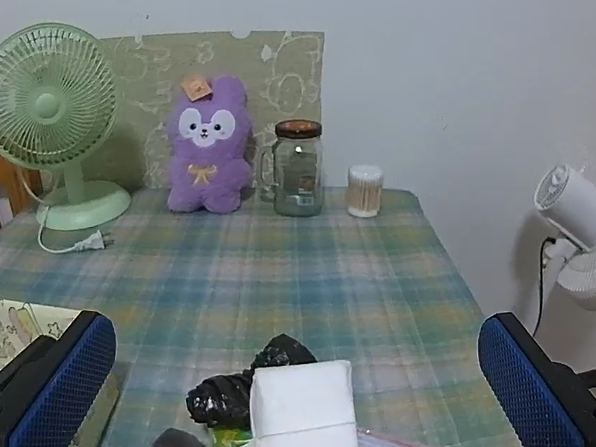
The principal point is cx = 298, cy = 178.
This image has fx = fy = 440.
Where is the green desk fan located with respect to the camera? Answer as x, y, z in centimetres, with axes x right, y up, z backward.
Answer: (-33.7, 8.7, -53.2)
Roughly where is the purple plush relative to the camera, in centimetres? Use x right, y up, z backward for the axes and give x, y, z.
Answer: (-14.0, 5.3, -66.5)
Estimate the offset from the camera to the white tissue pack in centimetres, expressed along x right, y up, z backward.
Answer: (0.6, -14.9, -26.3)
